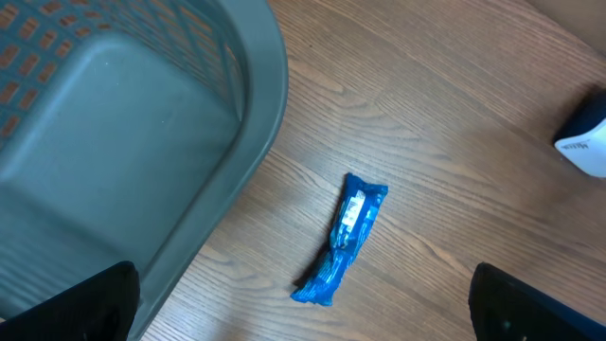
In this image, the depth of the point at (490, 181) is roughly 45.0 cm.
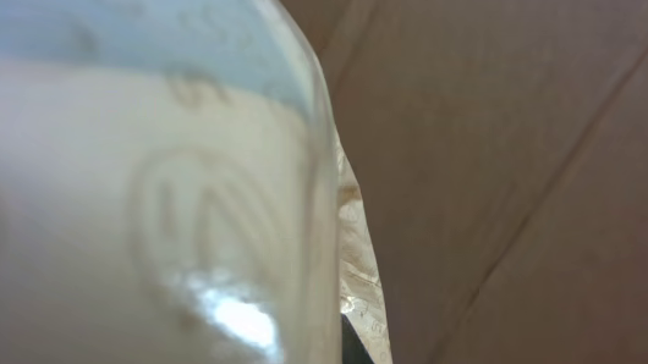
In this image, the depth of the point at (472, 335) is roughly 23.6 cm.
